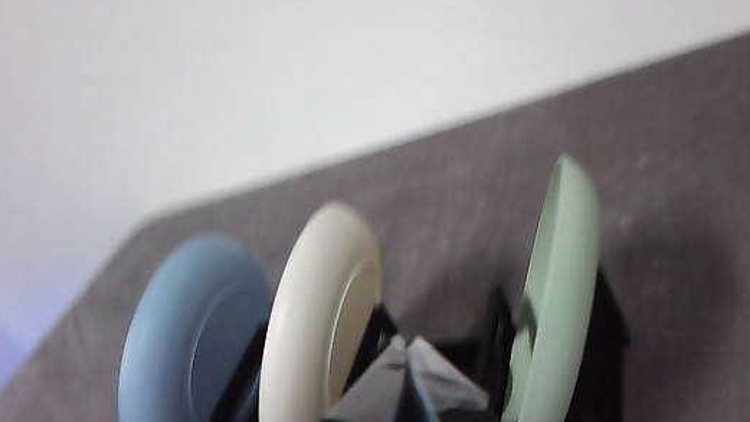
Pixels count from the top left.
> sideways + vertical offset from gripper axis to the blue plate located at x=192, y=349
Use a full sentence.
The alignment correction needed for the blue plate located at x=192, y=349 in the gripper's own frame is 15.6 cm left and 17.6 cm down.
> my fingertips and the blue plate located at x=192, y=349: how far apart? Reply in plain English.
Straight-line range from the fingertips to the blue plate: 37.6 cm.
